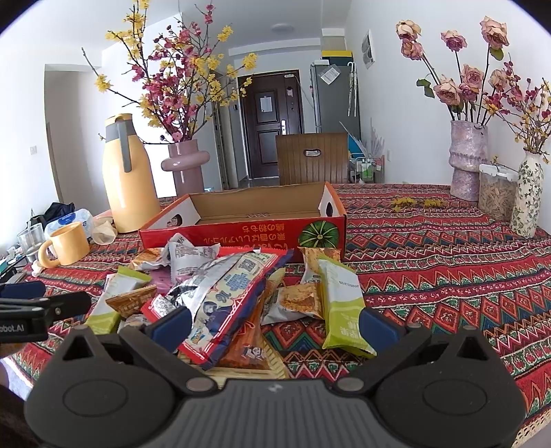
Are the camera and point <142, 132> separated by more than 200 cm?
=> Yes.
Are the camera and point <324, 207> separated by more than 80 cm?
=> No.
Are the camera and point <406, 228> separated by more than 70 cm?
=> No.
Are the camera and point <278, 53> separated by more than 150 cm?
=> Yes.
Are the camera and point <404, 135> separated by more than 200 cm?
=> No.
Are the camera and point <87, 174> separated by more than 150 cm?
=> Yes.
